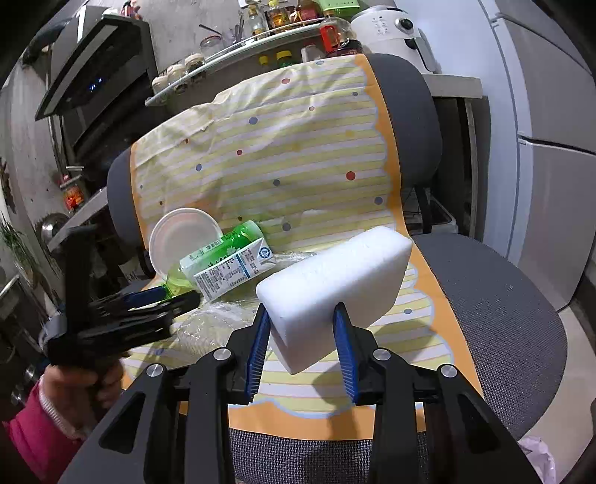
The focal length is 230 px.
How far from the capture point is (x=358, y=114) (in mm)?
320

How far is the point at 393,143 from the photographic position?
1.070 feet

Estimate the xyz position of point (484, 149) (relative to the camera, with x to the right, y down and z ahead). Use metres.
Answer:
(0.469, -0.267, 0.399)

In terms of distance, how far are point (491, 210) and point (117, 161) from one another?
1.027m

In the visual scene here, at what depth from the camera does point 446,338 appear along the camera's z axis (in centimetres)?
17.6

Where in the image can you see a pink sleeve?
(37, 432)

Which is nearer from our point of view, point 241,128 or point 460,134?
point 241,128

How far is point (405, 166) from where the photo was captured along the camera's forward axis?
33.9 cm

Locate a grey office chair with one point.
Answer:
(503,298)

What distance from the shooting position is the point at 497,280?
201 millimetres

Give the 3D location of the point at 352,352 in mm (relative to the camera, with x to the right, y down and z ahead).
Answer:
(20, 37, 80)

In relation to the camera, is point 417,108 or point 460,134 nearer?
point 417,108

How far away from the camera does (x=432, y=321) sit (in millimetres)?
201

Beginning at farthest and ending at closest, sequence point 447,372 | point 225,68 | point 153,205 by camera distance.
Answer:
point 225,68 → point 153,205 → point 447,372

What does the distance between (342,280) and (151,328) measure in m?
0.154

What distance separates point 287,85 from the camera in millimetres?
326

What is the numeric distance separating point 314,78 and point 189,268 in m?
0.387

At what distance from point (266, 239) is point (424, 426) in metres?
0.373

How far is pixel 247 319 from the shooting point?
246mm
